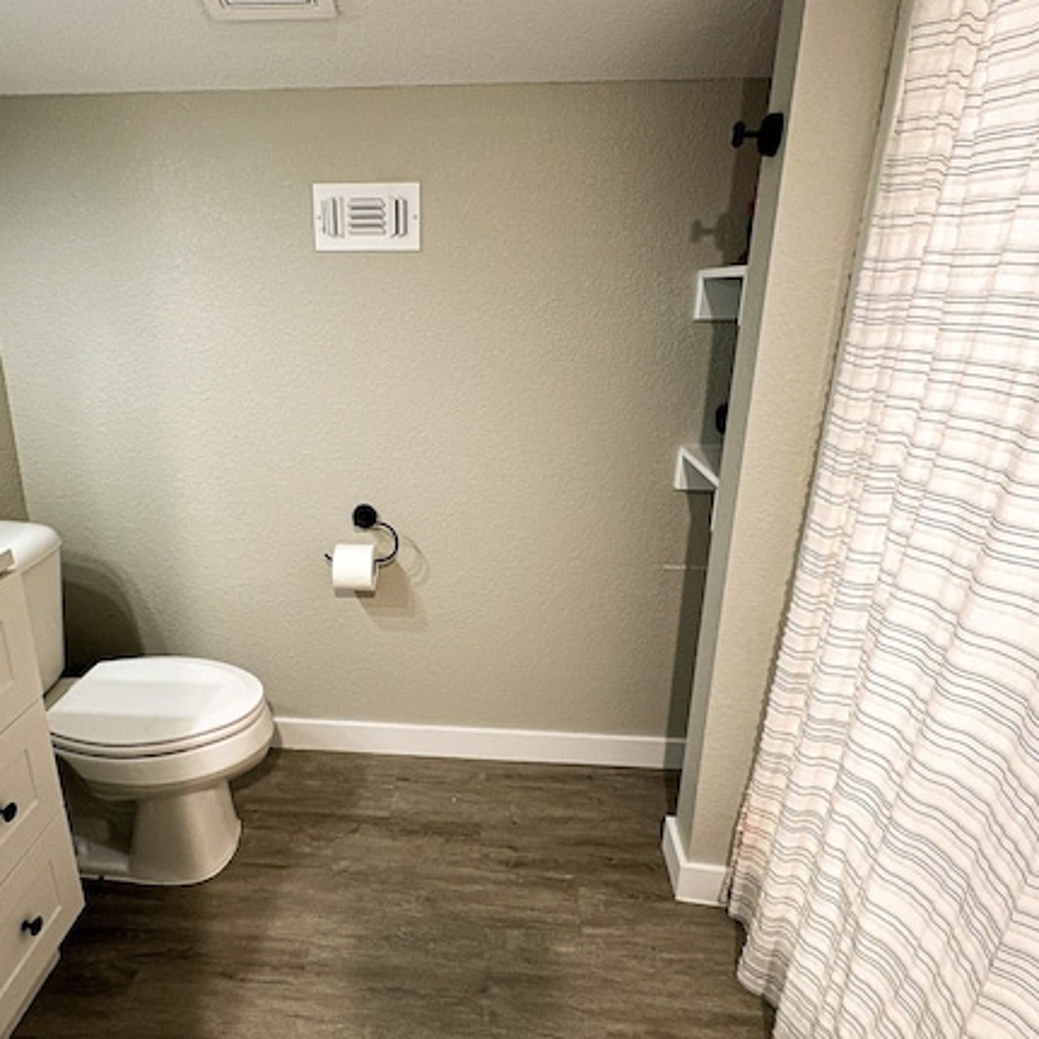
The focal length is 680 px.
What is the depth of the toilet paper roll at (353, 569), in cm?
187.3
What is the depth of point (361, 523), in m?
1.923
